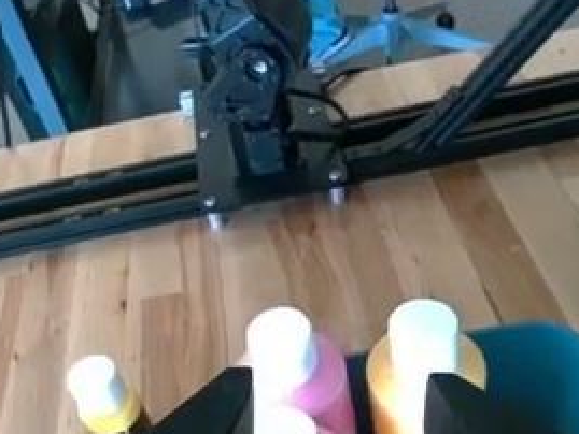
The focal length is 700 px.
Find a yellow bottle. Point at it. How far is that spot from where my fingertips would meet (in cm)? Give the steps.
Where the fingertips would meet: at (346, 415), depth ≈ 11.0 cm
Yellow bottle: at (113, 415), depth ≈ 38.1 cm
Forward = object depth − fingertip depth = 38.1 − 11.0 = 27.1 cm
Right of the fingertips ≈ -10.2 cm
Down from the fingertips ≈ 4.8 cm
Straight-line distance = √(forward² + right² + down²) = √(27.1² + (-10.2)² + 4.8²) = 29.4 cm
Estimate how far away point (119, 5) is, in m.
2.618
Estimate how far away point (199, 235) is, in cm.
59.7
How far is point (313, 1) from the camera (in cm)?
203.6
